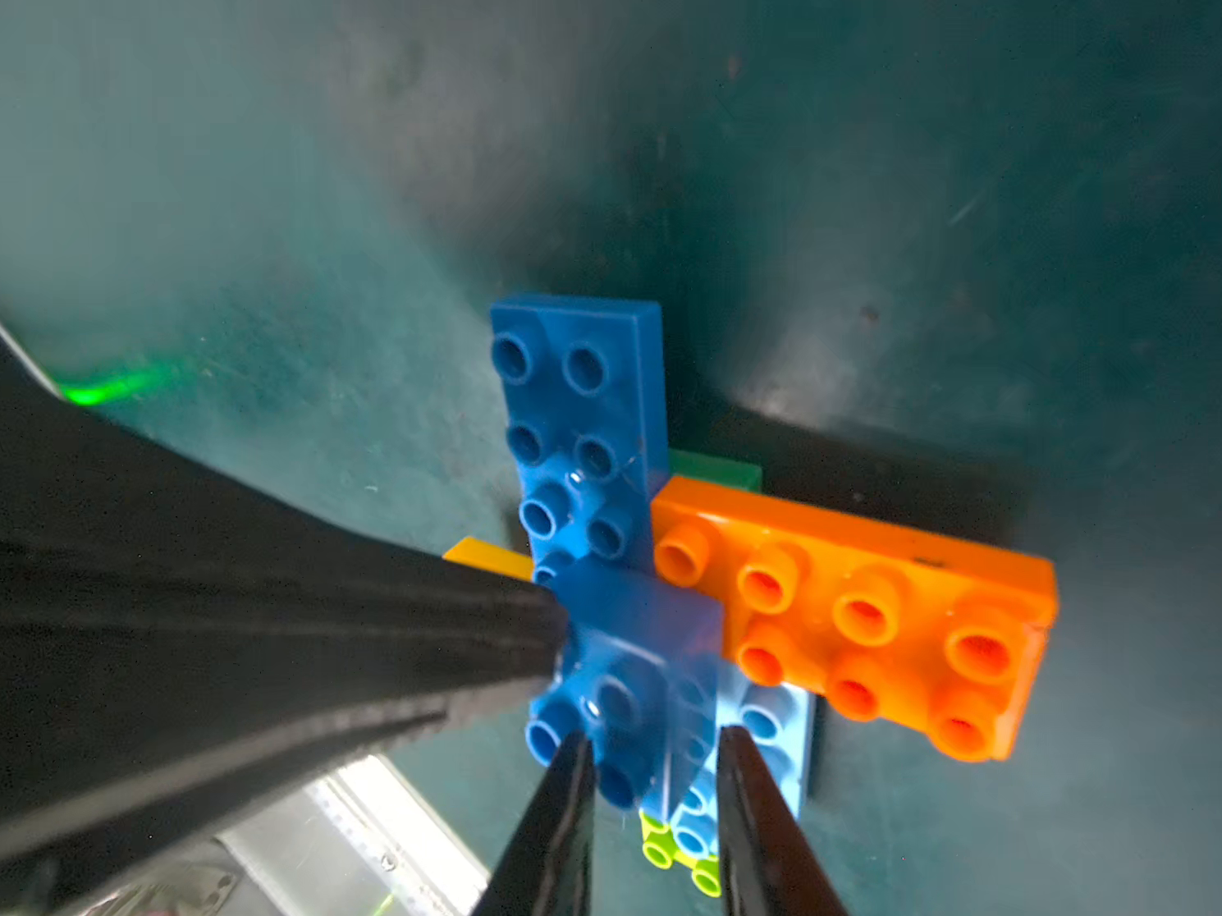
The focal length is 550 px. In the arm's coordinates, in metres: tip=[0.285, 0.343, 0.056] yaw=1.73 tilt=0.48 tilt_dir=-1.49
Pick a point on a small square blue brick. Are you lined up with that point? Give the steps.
Small square blue brick: pixel (635, 657)
Going straight down, the gripper lands at: (637, 766)
Offset right in the picture ≈ -0.002 m
Offset up in the picture ≈ 0.021 m
Picture right, in the arm's axes = (cos(yaw), sin(yaw)) = (cos(1.73), sin(1.73)) = (-0.159, 0.987)
Picture up, in the arm's axes = (-sin(yaw), cos(yaw)) = (-0.987, -0.159)
Move = offset right · picture right + offset up · picture up = -0.002 · (-0.159, 0.987) + 0.021 · (-0.987, -0.159) = (-0.020, -0.005) m
New position = tip + move = (0.285, 0.343) + (-0.020, -0.005) = (0.265, 0.338) m
Length of the move = √((-0.020)² + (-0.005)²) = 0.021 m
Lined up (within 0.02 m)? 0.021 ≥ 0.02, so no
